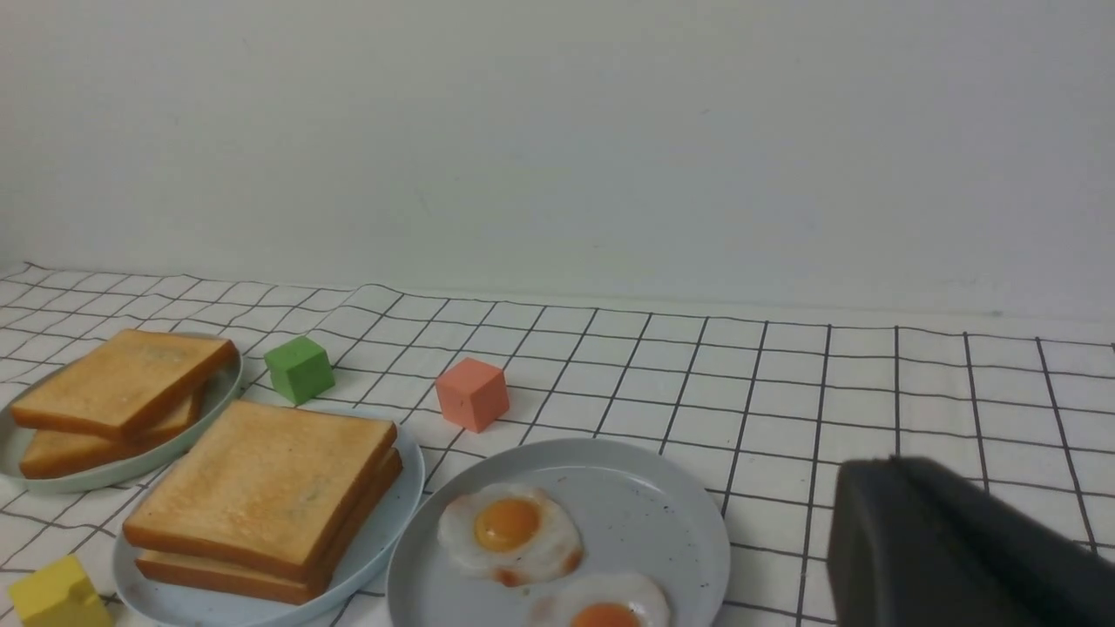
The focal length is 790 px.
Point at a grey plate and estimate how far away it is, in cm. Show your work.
Location: (645, 512)
Endpoints: (404, 532), (726, 532)
Size in pixels = 726 - 404 = 322 px
Real size ≈ 18.3 cm
Depth = focal length · real size / size in pixels = 790 · 18.3 / 322 = 44.9 cm
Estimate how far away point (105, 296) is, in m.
0.818
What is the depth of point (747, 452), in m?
0.509
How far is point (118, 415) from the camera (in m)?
0.564
